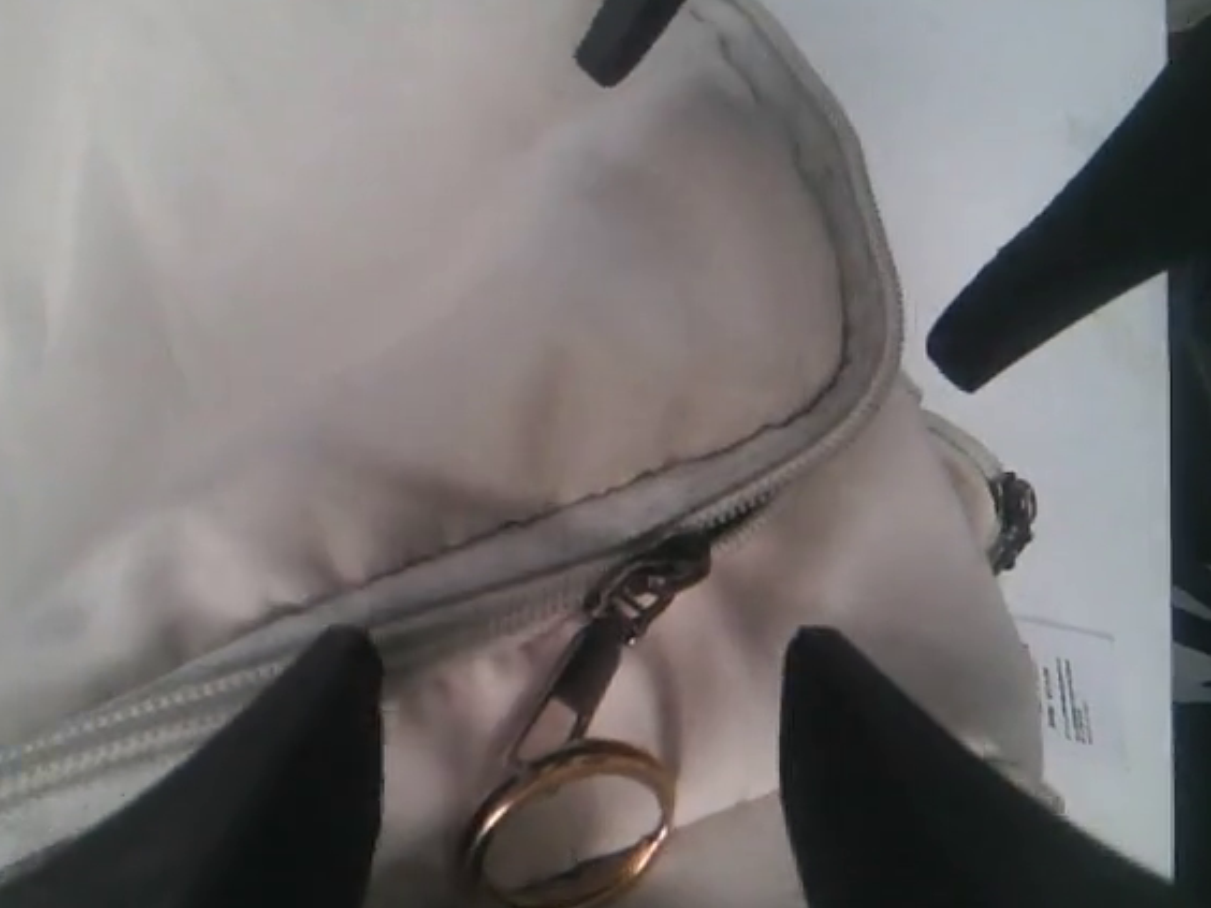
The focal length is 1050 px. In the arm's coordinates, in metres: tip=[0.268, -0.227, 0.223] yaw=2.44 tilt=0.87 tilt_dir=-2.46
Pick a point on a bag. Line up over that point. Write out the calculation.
Bag: pixel (325, 314)
Spot straight below the gripper: (531, 757)
Gap right in the picture ≈ -0.040 m
Gap up in the picture ≈ 0.120 m
Picture right, in the arm's axes = (cos(yaw), sin(yaw)) = (cos(2.44), sin(2.44)) = (-0.764, 0.645)
Picture up, in the arm's axes = (-sin(yaw), cos(yaw)) = (-0.645, -0.764)
Move = gap right × picture right + gap up × picture up = -0.040 × (-0.764, 0.645) + 0.120 × (-0.645, -0.764) = (-0.047, -0.117) m
Target = tip + move = (0.268, -0.227) + (-0.047, -0.117) = (0.221, -0.344) m
Length of the move = √((-0.047)² + (-0.117)²) = 0.126 m
Lined up to begin with (within 0.02 m)? 0.126 ≥ 0.02, so no
